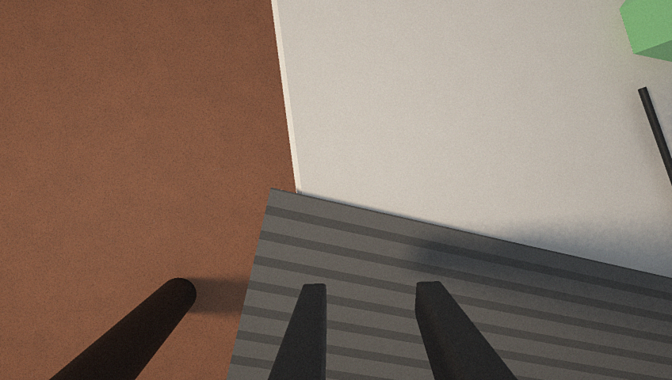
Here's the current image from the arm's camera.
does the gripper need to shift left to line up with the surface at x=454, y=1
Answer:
nope
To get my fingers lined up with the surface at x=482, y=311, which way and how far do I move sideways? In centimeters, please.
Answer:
It's 5.5 centimeters right.
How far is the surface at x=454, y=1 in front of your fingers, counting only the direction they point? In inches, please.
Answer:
About 3.1 inches along the axis.
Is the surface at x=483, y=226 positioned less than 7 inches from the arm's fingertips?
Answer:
yep
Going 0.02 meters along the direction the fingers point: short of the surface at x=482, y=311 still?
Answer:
yep
